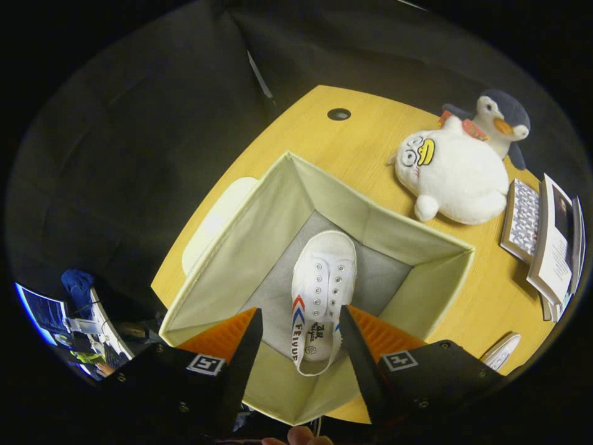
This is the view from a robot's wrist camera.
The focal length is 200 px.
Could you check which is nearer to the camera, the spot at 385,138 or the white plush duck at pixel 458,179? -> The white plush duck at pixel 458,179
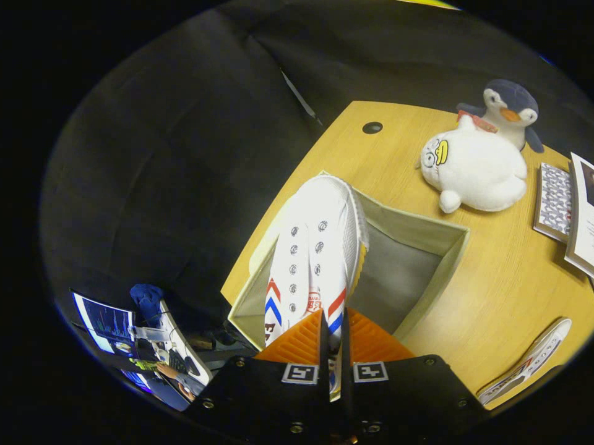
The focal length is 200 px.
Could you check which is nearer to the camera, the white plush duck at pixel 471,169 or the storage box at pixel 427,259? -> The white plush duck
